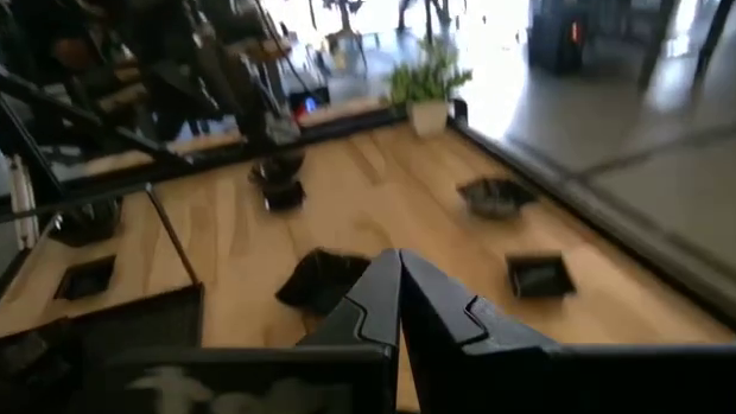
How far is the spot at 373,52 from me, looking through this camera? 3.95 m
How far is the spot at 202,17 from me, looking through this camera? 0.37 m
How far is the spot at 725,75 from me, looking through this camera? 2.90 m
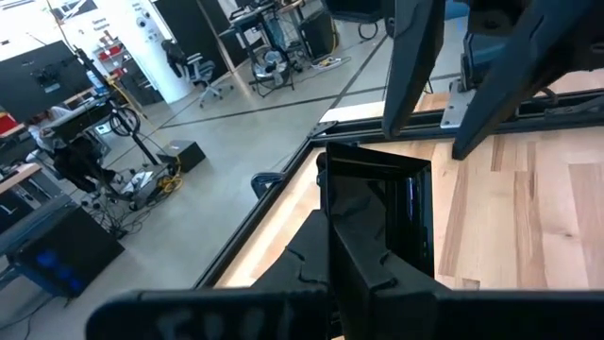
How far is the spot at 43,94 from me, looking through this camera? 2.30 m
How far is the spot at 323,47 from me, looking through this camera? 4.22 m
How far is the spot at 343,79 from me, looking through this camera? 3.42 m
